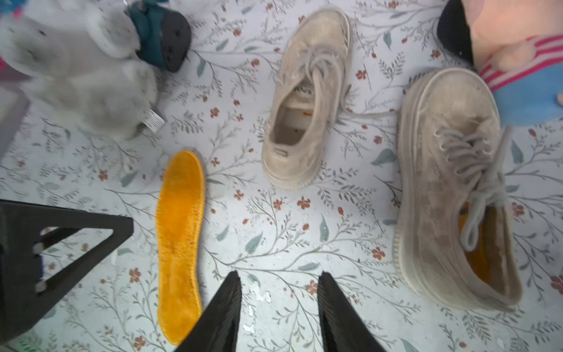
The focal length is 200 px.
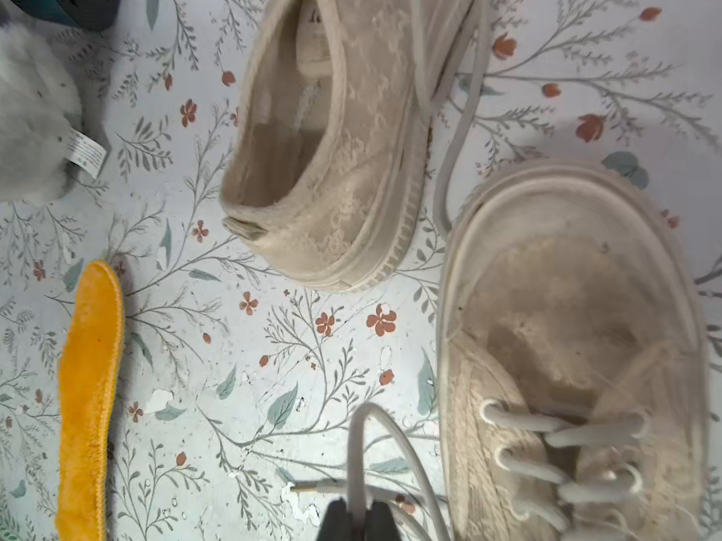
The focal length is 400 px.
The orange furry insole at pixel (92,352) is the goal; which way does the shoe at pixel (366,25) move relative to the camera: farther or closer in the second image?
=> farther
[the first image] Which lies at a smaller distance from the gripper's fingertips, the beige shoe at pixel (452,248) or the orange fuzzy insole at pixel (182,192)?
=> beige shoe
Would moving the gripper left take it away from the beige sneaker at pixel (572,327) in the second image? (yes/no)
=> Yes.
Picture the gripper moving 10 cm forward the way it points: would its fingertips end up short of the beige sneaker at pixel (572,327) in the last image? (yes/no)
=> No.
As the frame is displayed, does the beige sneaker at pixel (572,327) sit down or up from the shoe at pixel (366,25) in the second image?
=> down
